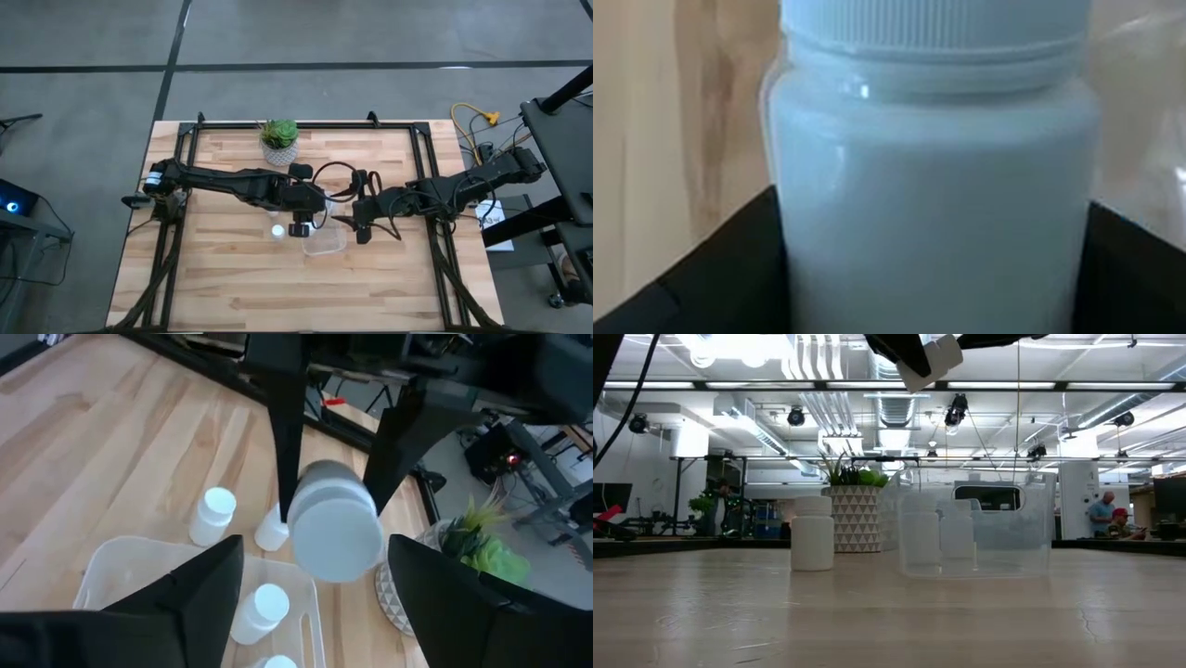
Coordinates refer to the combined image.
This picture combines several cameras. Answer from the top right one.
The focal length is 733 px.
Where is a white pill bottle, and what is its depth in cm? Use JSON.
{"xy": [936, 154], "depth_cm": 7.2}
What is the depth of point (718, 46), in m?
0.377
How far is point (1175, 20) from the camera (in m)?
0.312
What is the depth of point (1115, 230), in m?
0.089
